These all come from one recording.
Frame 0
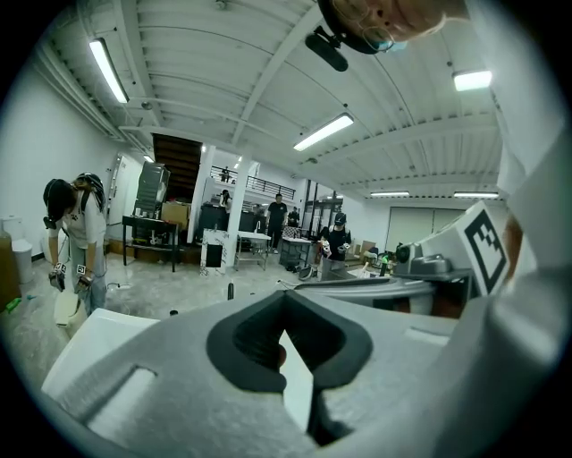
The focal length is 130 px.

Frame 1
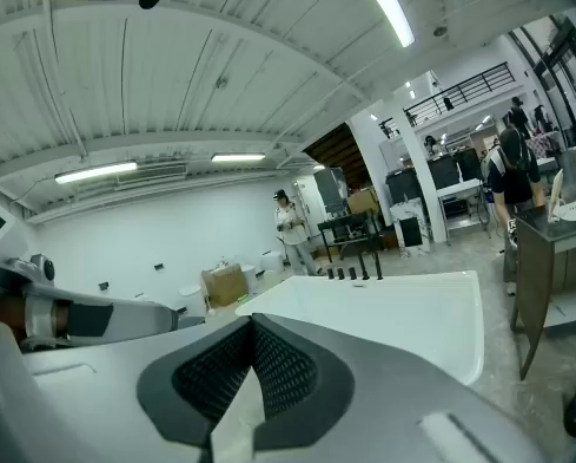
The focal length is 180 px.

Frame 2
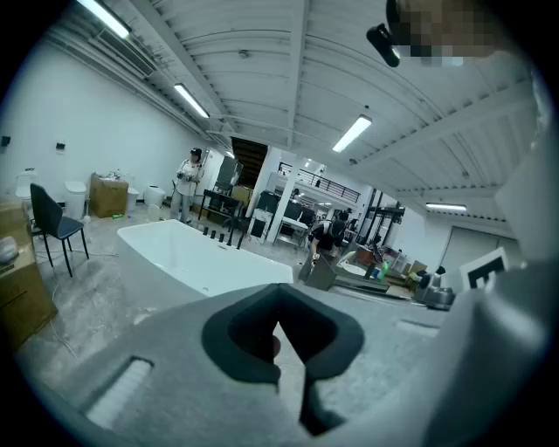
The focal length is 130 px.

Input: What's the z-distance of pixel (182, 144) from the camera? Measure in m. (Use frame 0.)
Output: ~2.56 m.
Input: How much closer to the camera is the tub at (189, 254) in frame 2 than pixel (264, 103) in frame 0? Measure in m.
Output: 0.34 m.
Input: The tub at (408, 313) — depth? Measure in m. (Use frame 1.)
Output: ~1.00 m.
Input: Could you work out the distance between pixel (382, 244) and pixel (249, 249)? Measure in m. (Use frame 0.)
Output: ~5.35 m.
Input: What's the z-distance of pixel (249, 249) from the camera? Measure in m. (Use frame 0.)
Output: ~3.61 m.
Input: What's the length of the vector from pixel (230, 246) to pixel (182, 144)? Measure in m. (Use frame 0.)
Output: ~2.87 m.
